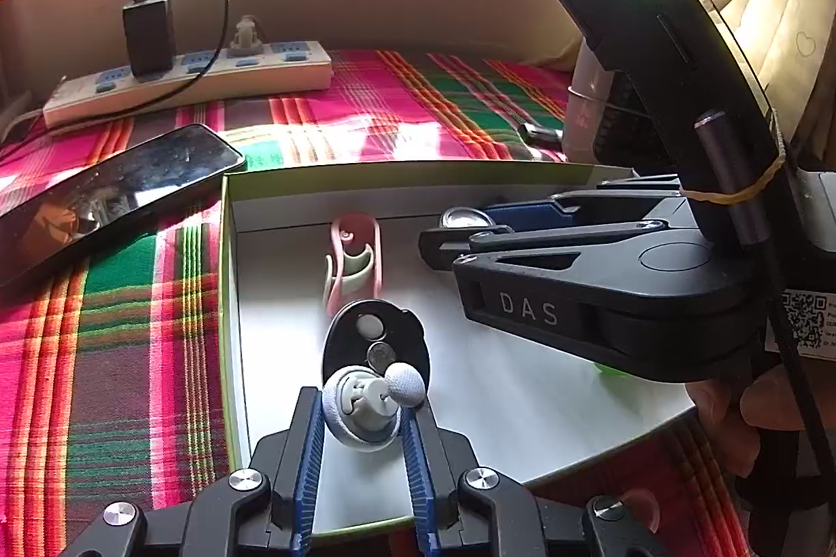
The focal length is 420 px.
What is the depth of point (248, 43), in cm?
31.0
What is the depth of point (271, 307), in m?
0.170
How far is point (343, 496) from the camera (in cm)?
12.4
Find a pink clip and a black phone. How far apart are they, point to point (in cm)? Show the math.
Pink clip: pixel (354, 267), depth ~ 17.1 cm
Black phone: pixel (109, 200), depth ~ 19.7 cm
Offset across the image ~ 14.2 cm
Depth offset = 19.7 - 17.1 = 2.6 cm
Total distance = sqrt(offset across the image**2 + depth offset**2) = sqrt(14.2**2 + 2.6**2) = 14.4 cm
